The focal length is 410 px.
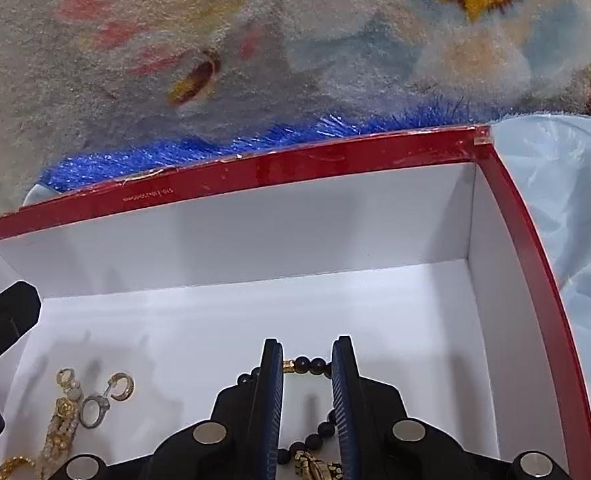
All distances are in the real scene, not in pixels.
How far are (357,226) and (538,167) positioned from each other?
0.411 ft

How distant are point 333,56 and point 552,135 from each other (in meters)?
0.153

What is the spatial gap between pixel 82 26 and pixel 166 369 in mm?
229

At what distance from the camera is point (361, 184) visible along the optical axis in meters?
0.184

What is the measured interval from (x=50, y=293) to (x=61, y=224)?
0.097 m

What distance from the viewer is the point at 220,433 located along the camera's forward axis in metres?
0.073

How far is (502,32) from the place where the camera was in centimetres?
21.4

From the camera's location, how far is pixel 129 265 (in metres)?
0.245

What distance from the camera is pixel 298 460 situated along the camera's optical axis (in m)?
0.168

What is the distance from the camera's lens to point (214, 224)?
8.29 inches

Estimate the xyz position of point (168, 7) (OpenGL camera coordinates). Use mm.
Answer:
(-79, 143, -219)

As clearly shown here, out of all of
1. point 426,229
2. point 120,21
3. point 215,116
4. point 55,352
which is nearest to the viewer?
point 426,229

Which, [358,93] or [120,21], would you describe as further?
[358,93]

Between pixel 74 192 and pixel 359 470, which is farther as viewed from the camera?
pixel 74 192

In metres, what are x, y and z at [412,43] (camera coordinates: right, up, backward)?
(0.072, 0.123, -0.233)

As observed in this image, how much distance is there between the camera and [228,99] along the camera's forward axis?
28.4cm

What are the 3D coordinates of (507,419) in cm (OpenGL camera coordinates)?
(8.8, -7.5, -14.6)

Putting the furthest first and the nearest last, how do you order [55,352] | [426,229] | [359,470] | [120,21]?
[55,352]
[120,21]
[426,229]
[359,470]

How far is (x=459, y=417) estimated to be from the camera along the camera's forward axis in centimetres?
16.7

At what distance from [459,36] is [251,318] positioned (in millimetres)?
211

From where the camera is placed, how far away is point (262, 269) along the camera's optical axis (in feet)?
0.779

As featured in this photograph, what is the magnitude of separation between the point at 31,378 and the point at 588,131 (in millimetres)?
426

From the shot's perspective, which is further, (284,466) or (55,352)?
(55,352)
